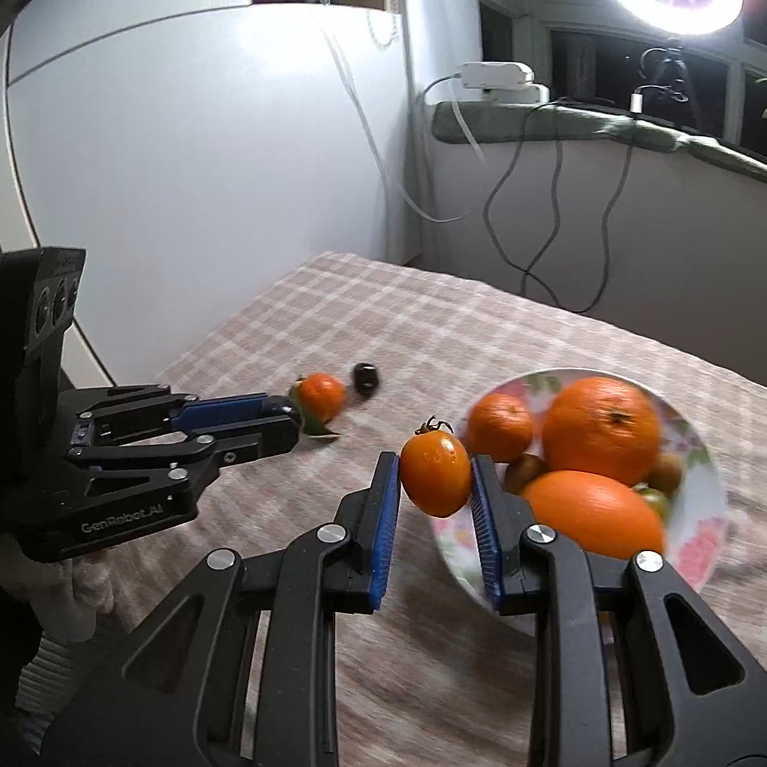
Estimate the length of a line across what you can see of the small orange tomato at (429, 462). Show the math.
Real size ≈ 2.9 cm
Endpoints: (412, 436), (460, 508)
Size in the image = √((460 − 412)² + (508 − 436)²) = 87 px
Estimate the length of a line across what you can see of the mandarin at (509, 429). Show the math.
Real size ≈ 3.8 cm
Endpoints: (468, 414), (533, 439)
Size in the image = √((533 − 468)² + (439 − 414)²) = 70 px
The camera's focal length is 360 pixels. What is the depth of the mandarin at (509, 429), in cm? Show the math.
Distance from the camera = focal length × real size / size in the image = 360 × 3.8 / 70 = 19.5 cm
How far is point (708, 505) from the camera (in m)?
0.156
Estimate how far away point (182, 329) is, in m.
0.364
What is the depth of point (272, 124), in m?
0.356
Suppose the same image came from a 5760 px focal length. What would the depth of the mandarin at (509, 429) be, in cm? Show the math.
Distance from the camera = focal length × real size / size in the image = 5760 × 3.8 / 70 = 312.7 cm
